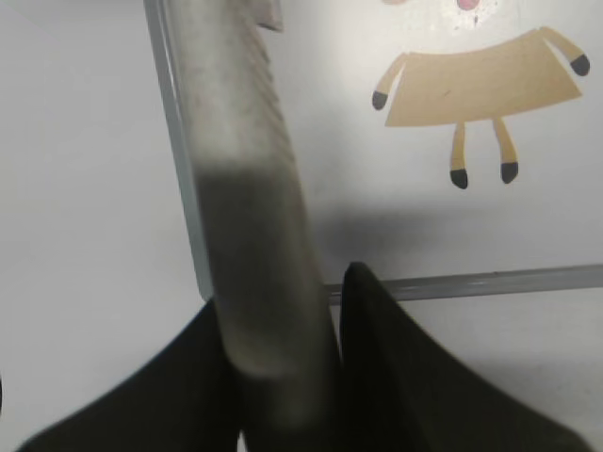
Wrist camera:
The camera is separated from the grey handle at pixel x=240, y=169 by seven centimetres.
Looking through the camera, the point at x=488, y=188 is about sixteen centimetres away.
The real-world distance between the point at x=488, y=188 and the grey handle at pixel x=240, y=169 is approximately eleven centimetres.
